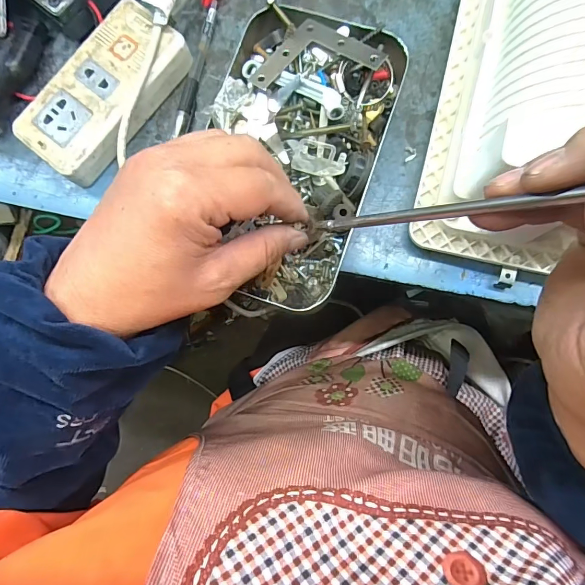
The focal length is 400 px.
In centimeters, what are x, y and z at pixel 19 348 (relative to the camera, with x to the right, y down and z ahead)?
(-13.2, 2.7, 19.2)

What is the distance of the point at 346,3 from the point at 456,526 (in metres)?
0.39

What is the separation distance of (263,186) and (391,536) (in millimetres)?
176

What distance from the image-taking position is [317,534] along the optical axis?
179mm

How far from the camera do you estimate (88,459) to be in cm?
25.0

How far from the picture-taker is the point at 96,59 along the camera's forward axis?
0.32 metres

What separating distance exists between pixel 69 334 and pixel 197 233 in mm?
77

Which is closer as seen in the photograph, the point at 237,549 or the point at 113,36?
the point at 237,549

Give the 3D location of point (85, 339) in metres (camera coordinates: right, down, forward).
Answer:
(-0.098, 0.022, 0.189)

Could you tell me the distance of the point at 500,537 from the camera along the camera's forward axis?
7.14 inches

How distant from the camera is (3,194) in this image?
1.155 feet

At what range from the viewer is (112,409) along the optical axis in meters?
0.23

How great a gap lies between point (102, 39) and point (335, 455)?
0.36 m

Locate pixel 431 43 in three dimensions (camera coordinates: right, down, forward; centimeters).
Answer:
(11.6, -20.8, 33.3)

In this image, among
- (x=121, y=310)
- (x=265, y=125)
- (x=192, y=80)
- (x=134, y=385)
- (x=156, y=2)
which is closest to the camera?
(x=121, y=310)

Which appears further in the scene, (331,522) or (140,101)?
(140,101)

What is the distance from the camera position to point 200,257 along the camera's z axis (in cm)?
19.6

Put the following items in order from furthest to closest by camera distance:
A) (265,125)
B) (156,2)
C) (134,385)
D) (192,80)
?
(192,80) > (156,2) > (265,125) > (134,385)

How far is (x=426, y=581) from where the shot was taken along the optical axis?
0.17 m

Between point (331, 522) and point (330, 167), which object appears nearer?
point (331, 522)

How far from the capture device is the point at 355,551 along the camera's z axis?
0.18 metres

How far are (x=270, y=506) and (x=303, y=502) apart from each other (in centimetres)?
1.6

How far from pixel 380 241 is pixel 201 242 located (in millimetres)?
170
